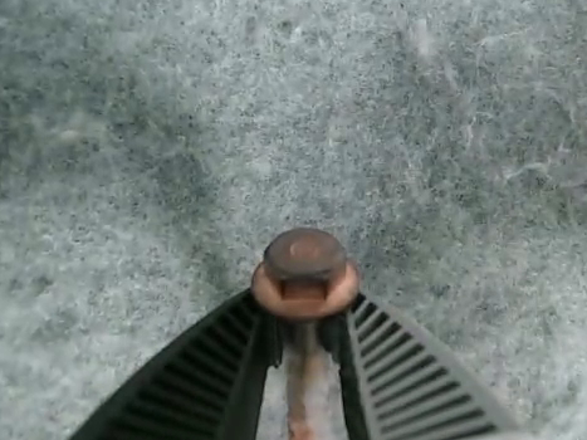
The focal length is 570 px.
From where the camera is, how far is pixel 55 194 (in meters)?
0.161

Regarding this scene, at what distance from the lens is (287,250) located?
11.9cm

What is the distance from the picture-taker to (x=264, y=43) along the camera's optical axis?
17.6 centimetres

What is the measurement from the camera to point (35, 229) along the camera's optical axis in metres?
0.160

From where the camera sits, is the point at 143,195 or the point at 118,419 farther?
the point at 143,195

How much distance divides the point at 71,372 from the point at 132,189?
53mm

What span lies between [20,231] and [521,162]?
0.527 ft

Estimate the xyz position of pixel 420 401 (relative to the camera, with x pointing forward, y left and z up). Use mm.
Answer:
(86, -19, -28)

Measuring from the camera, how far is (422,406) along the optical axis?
0.085 m

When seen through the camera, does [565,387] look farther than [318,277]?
Yes

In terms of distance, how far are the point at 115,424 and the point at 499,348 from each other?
0.145m

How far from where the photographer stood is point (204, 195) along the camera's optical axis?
0.560ft

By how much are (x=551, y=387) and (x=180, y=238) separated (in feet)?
0.454

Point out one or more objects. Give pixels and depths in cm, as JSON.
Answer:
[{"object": "copper bolt", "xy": [303, 270], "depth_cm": 11.3}]

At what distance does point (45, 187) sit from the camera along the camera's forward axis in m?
0.161

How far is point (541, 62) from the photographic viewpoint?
200mm

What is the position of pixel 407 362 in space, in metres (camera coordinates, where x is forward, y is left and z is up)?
(0.095, -0.019, -0.024)
